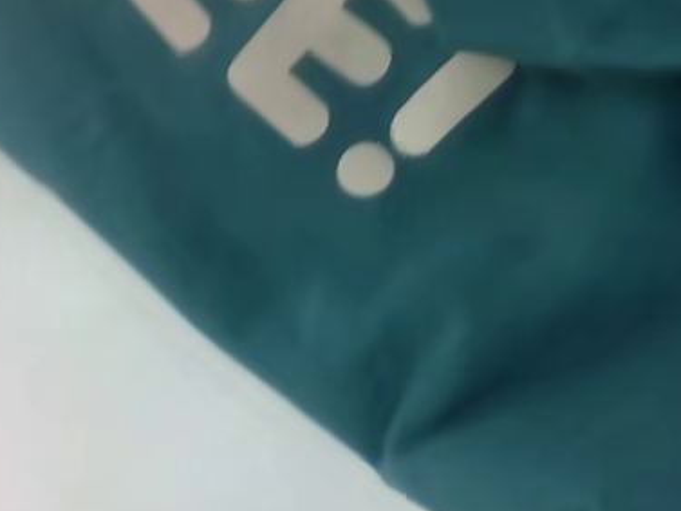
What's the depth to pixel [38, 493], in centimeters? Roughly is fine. 29cm.
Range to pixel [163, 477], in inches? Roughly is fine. It's roughly 11in from the lens.
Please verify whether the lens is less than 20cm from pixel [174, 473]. Nope.
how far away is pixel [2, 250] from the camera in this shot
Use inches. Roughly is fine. It's 12in away.
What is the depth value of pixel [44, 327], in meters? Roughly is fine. About 0.30m.
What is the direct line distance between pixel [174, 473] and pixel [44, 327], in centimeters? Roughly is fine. Somewhere around 5cm.
